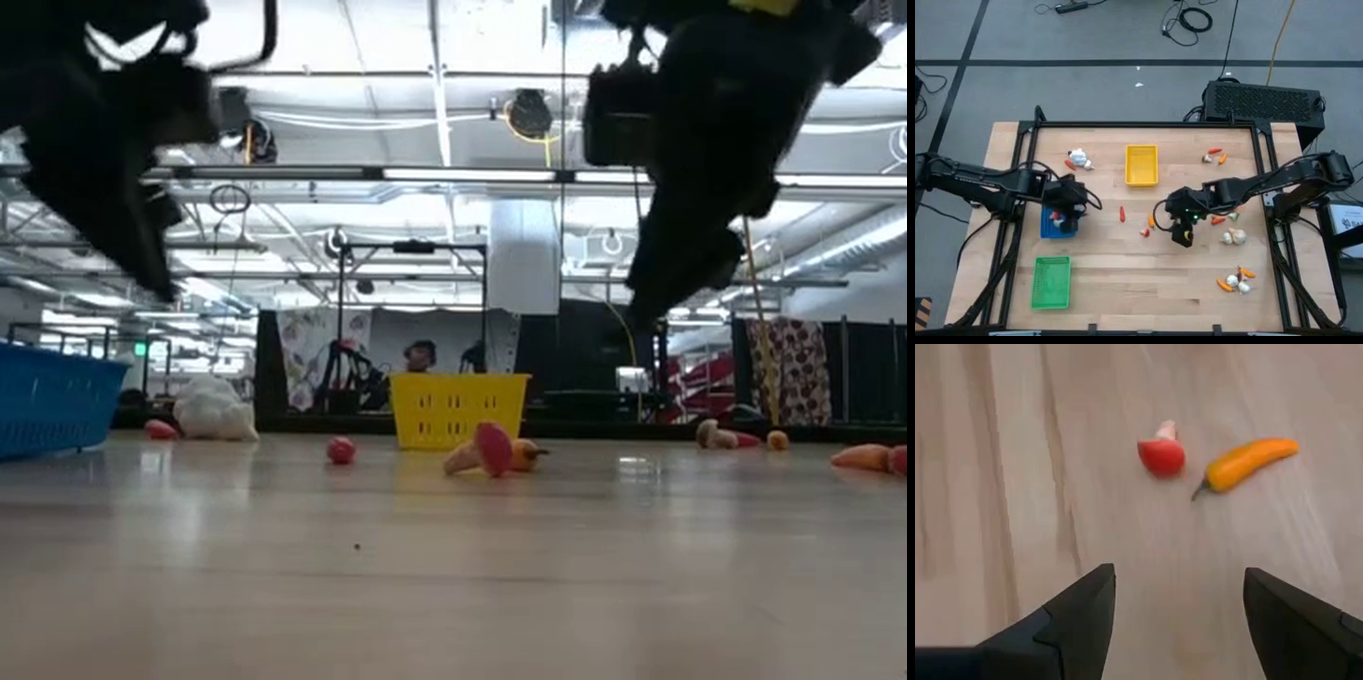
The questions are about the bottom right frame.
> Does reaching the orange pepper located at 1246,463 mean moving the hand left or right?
right
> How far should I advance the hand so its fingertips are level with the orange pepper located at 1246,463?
around 0.08 m
